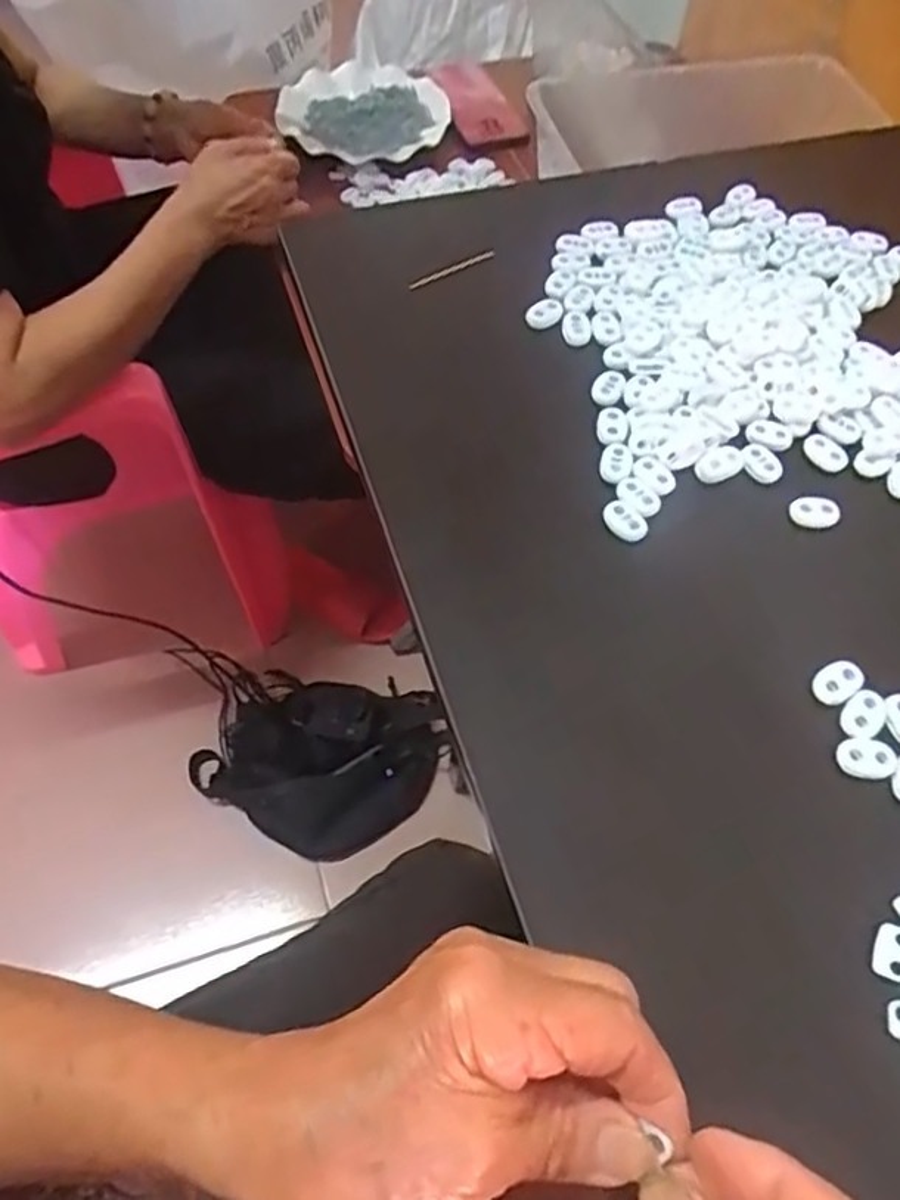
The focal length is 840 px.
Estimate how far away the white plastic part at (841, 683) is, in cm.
35.0
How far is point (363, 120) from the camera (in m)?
0.908
